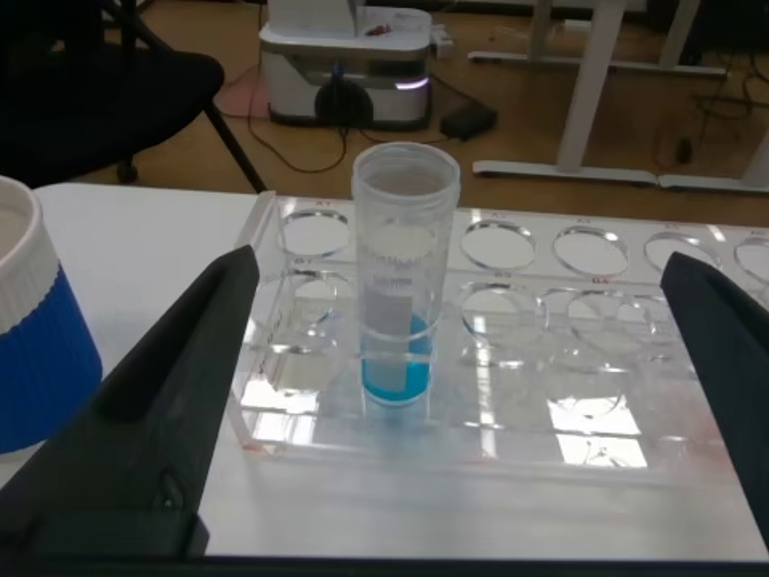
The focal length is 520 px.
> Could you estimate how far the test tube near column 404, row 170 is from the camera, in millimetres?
about 151 mm
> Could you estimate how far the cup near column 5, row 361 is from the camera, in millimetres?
about 174 mm
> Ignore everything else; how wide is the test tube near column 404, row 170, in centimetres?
about 2.7 cm
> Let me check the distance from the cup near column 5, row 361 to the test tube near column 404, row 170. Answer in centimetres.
about 15.0 cm
